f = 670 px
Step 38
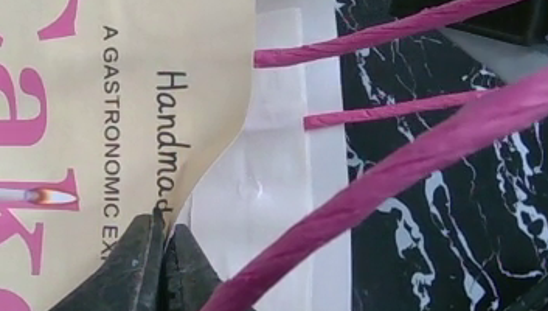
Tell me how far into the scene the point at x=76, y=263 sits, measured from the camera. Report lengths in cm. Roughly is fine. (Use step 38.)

15

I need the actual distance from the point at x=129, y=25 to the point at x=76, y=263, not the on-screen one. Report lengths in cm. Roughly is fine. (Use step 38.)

6

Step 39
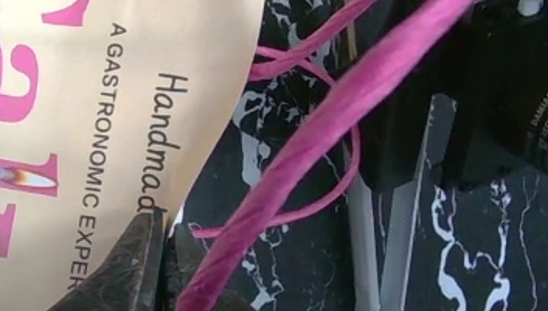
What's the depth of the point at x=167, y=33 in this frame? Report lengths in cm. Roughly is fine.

15

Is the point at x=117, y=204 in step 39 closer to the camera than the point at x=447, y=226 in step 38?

Yep

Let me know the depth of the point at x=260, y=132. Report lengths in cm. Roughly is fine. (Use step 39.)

35

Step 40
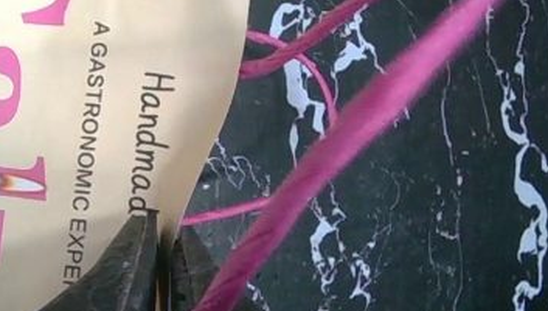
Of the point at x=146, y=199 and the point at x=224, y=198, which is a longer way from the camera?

point at x=224, y=198

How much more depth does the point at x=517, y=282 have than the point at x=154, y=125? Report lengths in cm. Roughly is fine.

24

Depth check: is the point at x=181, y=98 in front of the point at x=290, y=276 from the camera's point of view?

Yep

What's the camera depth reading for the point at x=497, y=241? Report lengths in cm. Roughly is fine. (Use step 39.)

45

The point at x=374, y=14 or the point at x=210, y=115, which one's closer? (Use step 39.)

point at x=210, y=115

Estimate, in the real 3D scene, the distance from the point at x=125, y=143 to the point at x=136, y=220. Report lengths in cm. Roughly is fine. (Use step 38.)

2

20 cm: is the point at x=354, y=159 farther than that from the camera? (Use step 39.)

Yep

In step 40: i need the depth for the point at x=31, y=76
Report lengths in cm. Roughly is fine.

16

